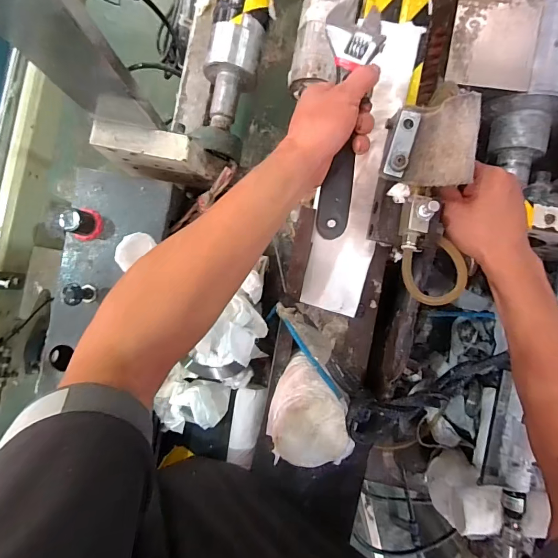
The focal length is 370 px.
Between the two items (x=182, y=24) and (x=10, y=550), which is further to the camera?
(x=182, y=24)

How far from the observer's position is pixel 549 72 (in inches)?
17.48

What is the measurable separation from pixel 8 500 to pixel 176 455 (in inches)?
14.16

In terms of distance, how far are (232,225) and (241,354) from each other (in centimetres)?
21.2

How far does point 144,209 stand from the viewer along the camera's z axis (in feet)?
1.41

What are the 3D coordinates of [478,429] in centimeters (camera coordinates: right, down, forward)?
(32.2, 24.3, 60.8)

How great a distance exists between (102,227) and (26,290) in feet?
1.28

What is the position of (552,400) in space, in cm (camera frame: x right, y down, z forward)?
(23.3, 10.4, 32.2)

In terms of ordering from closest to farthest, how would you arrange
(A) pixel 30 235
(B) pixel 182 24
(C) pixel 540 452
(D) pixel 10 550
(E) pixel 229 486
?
(D) pixel 10 550 < (C) pixel 540 452 < (E) pixel 229 486 < (B) pixel 182 24 < (A) pixel 30 235

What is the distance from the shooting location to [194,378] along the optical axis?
0.50 m

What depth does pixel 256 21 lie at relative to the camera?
0.47 m

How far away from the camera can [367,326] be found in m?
0.45

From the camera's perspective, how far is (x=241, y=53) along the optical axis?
18.54 inches

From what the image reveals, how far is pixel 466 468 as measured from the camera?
57.3 cm

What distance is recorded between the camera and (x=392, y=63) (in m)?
0.45

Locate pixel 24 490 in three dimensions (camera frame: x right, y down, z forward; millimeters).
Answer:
(-122, 102, 179)

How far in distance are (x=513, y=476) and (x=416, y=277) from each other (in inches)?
11.36

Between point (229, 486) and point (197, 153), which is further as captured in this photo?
point (197, 153)

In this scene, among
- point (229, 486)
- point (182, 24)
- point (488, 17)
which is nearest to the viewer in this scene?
point (229, 486)

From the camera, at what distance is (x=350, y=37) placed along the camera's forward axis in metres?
0.37

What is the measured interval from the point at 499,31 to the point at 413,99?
0.418 ft

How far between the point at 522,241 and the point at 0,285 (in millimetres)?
715
